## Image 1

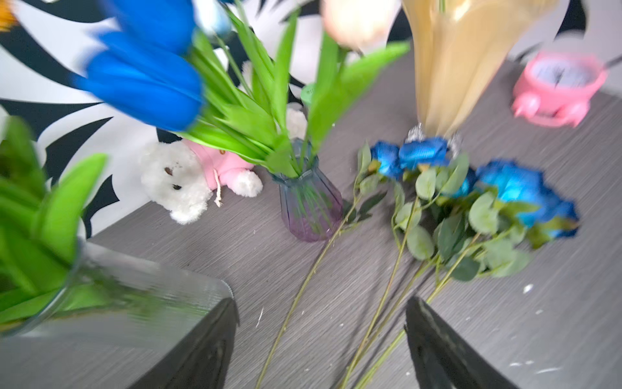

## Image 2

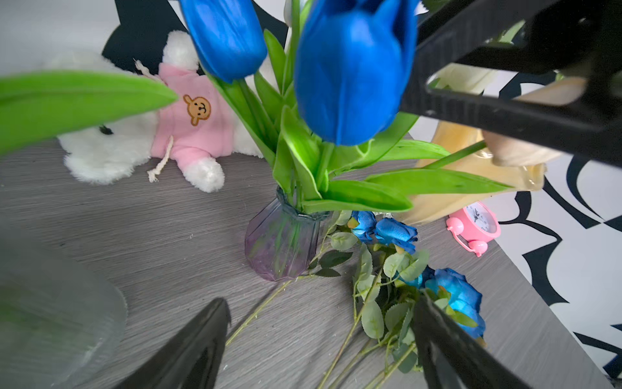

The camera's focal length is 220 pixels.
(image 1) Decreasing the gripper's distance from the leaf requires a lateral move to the right.
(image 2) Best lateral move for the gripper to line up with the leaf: left.
